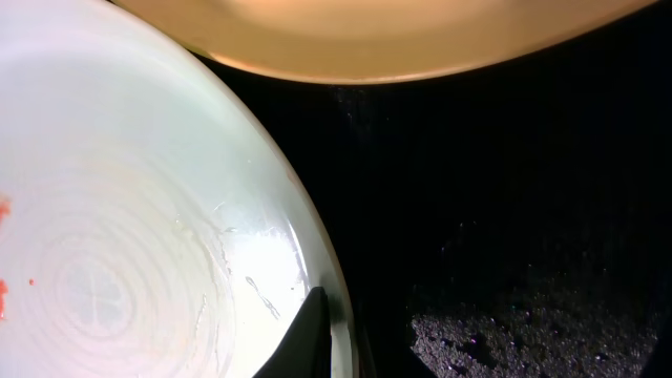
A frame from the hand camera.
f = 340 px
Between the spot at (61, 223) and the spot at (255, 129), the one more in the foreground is the spot at (255, 129).
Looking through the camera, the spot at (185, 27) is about 91 mm away.
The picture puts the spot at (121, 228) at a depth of 112 mm.
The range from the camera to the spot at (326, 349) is 74 mm.
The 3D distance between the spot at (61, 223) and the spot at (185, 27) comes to 82 mm.
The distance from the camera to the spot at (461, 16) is 78 mm.
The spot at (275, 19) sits 88 mm from the camera.
